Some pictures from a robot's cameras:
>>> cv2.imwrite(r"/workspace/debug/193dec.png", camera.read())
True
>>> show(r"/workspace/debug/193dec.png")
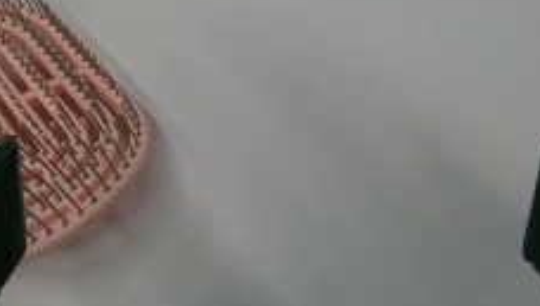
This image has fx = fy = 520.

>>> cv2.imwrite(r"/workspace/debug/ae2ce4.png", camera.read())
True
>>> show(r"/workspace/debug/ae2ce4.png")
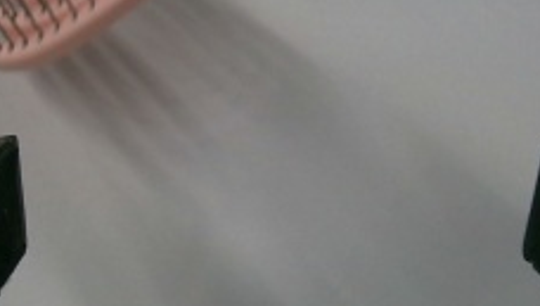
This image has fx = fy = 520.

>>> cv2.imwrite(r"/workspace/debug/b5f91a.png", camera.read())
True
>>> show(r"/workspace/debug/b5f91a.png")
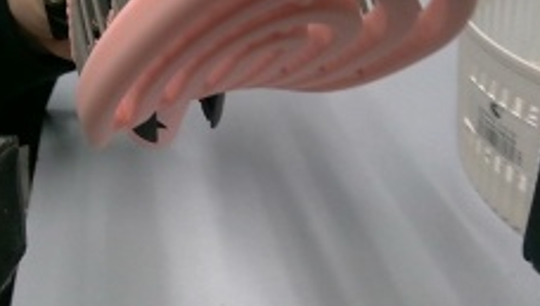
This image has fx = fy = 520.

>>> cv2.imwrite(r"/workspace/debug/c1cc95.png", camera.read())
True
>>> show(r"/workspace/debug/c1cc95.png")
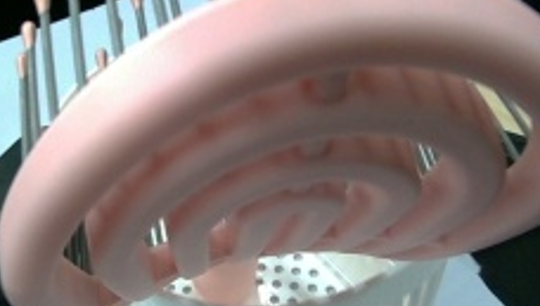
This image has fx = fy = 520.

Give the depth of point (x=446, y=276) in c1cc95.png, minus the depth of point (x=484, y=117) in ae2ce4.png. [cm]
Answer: 7.6
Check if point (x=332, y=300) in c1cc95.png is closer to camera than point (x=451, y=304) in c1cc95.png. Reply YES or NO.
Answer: YES
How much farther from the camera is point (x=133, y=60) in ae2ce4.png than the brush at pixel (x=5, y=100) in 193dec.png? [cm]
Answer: 2.5
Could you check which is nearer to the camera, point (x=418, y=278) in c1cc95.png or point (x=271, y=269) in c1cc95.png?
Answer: point (x=418, y=278) in c1cc95.png
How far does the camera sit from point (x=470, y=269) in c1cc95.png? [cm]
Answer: 25.7
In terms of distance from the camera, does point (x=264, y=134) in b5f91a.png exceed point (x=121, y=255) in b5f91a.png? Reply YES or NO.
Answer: YES
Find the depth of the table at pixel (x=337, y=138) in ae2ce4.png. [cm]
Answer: 17.5
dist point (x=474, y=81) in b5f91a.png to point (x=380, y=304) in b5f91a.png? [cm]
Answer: 11.7
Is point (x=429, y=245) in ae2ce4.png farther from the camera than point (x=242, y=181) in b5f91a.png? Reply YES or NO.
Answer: NO
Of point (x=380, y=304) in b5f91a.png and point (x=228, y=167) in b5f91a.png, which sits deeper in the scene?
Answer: point (x=228, y=167) in b5f91a.png
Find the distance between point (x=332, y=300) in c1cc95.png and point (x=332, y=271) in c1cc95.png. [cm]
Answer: 12.6
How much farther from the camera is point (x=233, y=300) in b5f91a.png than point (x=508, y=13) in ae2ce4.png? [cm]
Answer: 6.7
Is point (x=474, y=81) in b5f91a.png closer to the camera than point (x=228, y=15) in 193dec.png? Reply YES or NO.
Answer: NO
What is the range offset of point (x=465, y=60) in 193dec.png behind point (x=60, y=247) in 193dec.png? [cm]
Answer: 3.4
